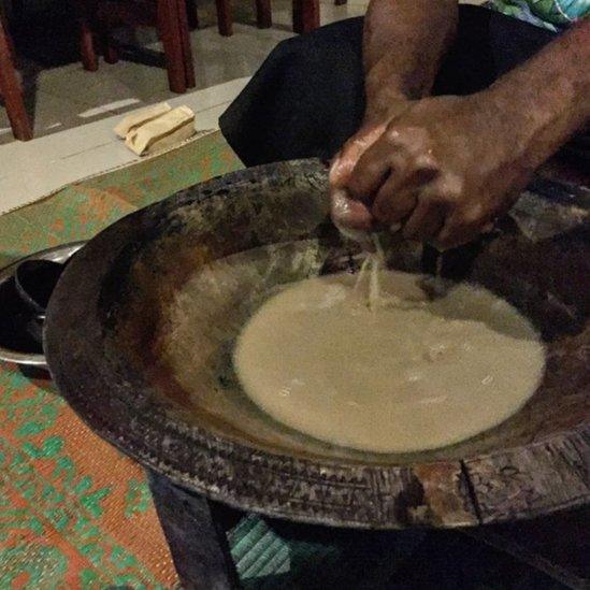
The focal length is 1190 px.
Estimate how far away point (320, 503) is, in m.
0.973
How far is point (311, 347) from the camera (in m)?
1.309
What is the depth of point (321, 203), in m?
1.399
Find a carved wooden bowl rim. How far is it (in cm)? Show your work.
Position in the image: (289, 474)
Edges: (48, 341), (581, 504)
Span in the image = √((581 - 48)² + (504 - 341)²) = 557 px
Physical span ≈ 46.0 cm
Distance = focal length · physical span / span in the image = 1190 · 46.0 / 557 = 98.3 cm
